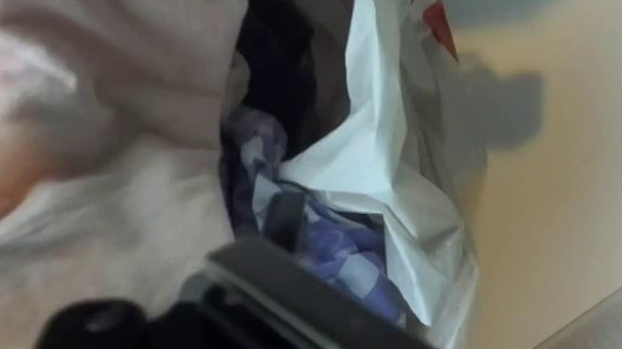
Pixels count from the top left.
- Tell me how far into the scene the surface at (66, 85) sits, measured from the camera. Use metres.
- Seen from the camera, the surface at (66, 85) lies at a depth of 0.253 m.
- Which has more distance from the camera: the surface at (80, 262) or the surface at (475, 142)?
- Between the surface at (475, 142) and the surface at (80, 262), the one lying at greater depth is the surface at (475, 142).
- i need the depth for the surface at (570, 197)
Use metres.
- The range from the camera to the surface at (570, 197) is 0.393 m.
